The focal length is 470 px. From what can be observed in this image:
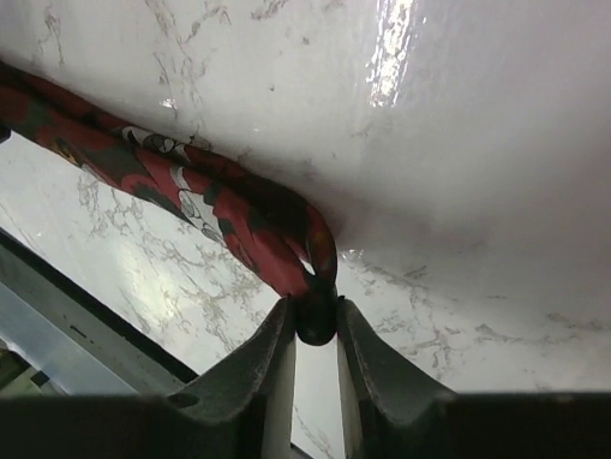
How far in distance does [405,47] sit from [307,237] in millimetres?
68

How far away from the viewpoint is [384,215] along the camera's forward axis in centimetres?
14.5

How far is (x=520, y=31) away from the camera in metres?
0.093

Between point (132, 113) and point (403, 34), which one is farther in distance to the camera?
point (132, 113)

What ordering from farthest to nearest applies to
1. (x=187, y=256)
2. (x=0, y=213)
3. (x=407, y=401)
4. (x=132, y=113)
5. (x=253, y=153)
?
(x=0, y=213) > (x=187, y=256) > (x=132, y=113) > (x=253, y=153) > (x=407, y=401)

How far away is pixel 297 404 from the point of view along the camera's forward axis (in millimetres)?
276

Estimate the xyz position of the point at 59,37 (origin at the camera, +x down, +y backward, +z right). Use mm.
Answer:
(-78, -195, -100)

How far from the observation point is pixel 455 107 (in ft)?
0.363

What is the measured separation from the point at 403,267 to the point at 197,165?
0.282ft

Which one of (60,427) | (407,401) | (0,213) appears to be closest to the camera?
(60,427)

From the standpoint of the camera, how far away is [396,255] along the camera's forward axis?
5.98 inches

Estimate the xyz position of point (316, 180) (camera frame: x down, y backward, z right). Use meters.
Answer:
(-0.016, -0.154, 0.004)

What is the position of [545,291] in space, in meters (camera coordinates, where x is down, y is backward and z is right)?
(0.017, -0.125, 0.066)

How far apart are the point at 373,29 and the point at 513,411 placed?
0.327 feet

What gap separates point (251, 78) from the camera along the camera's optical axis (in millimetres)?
144

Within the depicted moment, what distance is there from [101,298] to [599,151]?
37.6cm

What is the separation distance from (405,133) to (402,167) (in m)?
0.010

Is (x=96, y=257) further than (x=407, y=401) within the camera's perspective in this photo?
Yes

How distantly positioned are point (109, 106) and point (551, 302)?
184mm

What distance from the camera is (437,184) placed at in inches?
4.98

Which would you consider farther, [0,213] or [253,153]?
[0,213]

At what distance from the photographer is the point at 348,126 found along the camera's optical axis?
0.133m

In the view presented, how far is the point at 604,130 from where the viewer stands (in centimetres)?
9.4
